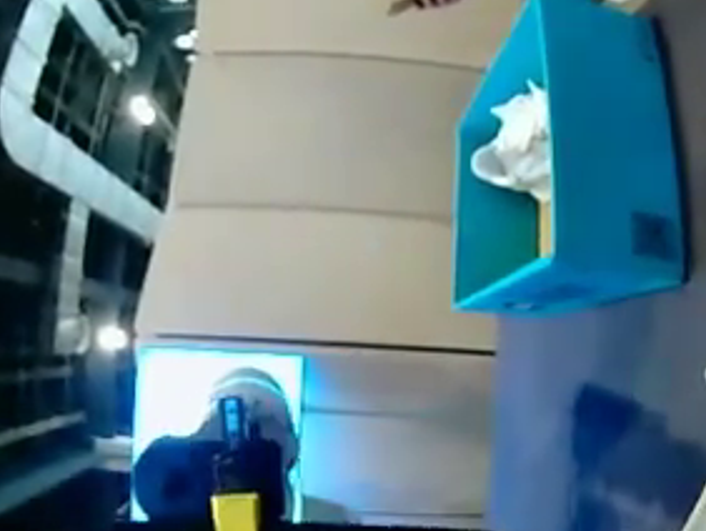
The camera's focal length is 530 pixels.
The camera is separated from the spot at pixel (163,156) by 604.7 cm.
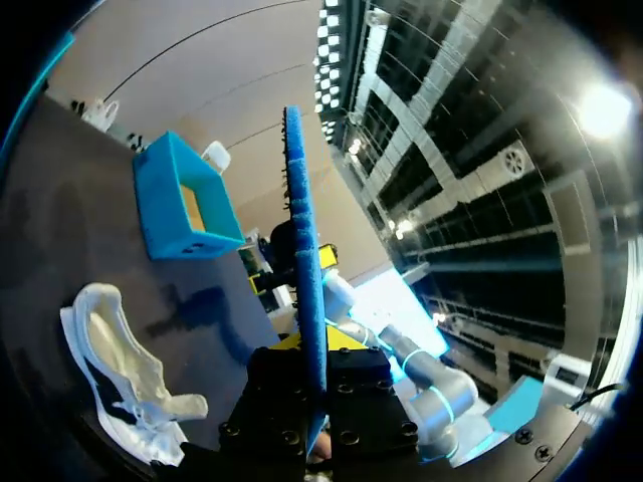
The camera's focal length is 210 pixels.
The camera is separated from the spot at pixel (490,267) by 376.0 cm.
